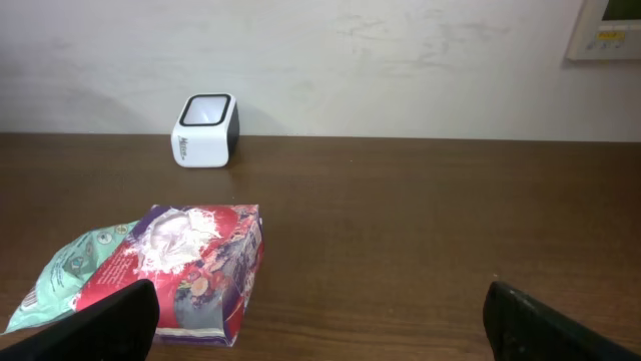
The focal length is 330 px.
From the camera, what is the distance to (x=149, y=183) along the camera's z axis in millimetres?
494

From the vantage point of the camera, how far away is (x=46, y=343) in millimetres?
60

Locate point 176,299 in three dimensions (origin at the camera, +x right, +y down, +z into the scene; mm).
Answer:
(-101, 86, 232)

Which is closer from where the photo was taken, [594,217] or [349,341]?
[349,341]

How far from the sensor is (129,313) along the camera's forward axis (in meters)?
0.08

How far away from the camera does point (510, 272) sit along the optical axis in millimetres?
319

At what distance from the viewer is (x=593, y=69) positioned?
53.5 centimetres

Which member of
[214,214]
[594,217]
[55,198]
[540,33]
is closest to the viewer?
[214,214]

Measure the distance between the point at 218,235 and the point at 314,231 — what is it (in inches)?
5.10

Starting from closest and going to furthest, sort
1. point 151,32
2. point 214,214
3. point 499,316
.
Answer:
1. point 499,316
2. point 214,214
3. point 151,32

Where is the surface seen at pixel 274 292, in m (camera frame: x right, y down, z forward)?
(-0.040, 0.106, 0.306)

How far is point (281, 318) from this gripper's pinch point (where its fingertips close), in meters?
0.21

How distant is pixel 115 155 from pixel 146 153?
5.7 cm

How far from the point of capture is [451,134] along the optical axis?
616 millimetres

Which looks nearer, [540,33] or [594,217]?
[594,217]

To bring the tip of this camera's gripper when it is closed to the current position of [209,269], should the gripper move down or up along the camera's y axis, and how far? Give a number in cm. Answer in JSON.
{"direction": "down", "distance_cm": 3.5}

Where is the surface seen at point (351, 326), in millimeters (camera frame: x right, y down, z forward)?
(28, 124, 272)

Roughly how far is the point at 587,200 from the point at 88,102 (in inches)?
34.34

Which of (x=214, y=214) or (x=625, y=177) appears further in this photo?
(x=625, y=177)

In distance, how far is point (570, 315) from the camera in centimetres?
27.5

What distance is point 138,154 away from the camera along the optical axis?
58.7 centimetres

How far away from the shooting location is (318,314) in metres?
0.28

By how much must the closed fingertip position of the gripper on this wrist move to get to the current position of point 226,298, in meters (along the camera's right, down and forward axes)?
(-0.065, 0.051, 0.139)

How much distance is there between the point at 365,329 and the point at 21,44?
0.78 metres

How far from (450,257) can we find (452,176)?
0.591ft

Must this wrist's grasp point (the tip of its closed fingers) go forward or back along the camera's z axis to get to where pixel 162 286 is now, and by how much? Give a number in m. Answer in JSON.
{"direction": "forward", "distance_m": 0.144}

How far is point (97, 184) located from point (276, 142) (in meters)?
0.30
